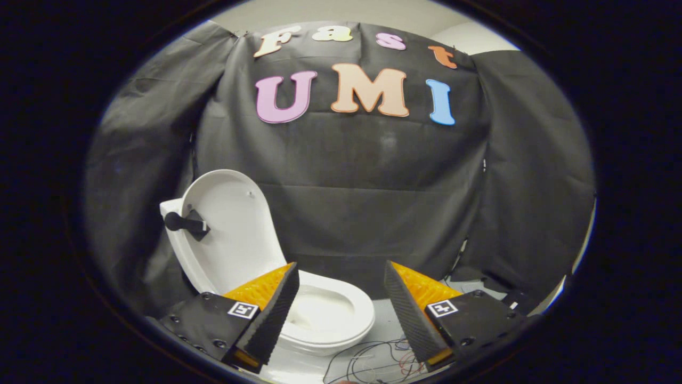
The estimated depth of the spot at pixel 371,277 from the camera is 82.7 centimeters.
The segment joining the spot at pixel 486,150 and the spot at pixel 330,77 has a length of 96.8 centimeters.
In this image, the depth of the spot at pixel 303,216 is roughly 75.2 centimeters.
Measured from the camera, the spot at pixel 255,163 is 69.5 centimeters away.
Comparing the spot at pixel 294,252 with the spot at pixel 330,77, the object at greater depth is the spot at pixel 294,252.
